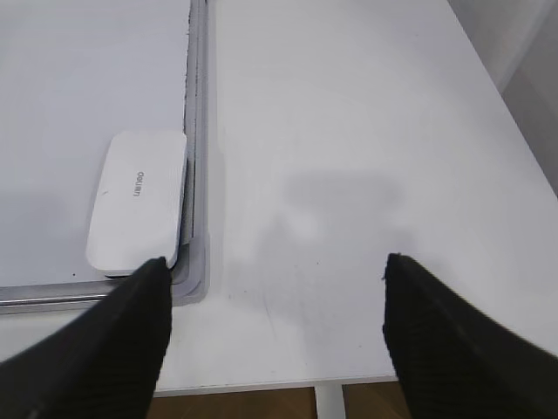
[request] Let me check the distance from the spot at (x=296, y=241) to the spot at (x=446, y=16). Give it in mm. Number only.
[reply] 371
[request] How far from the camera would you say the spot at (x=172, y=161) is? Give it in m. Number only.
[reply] 0.334
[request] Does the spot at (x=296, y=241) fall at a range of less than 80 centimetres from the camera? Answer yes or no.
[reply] yes
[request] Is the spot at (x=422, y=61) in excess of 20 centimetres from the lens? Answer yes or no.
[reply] yes
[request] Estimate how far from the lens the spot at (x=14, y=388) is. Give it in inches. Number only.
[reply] 2.5
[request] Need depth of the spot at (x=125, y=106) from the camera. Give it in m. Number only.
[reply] 0.403
